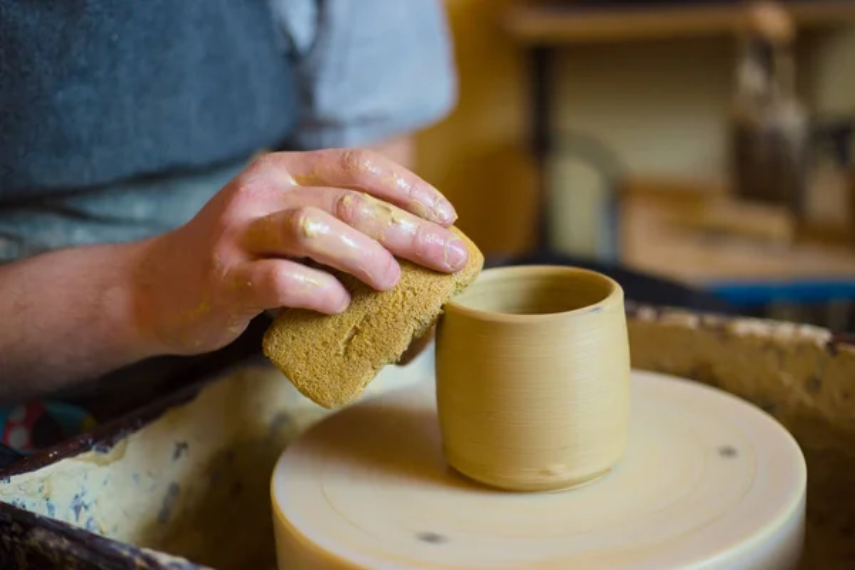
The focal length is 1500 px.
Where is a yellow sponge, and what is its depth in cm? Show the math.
Position in the image: (362, 331)
Opposite edges: (285, 374), (482, 262)
Span in the image = sqrt((482 - 285)^2 + (374 - 262)^2) = 227 px
Actual span ≈ 10.9 cm
Depth = focal length * actual span / span in the image = 1500 * 10.9 / 227 = 72.0 cm
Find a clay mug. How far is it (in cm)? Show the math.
Position in the image: (533, 376)
Opposite edges: (522, 490), (545, 268)
Span in the image = sqrt((545 - 522)^2 + (490 - 268)^2) = 223 px
Actual span ≈ 10.8 cm
Depth = focal length * actual span / span in the image = 1500 * 10.8 / 223 = 72.6 cm
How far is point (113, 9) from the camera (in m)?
0.83
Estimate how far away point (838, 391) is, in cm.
83.0
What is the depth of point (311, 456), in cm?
77.9
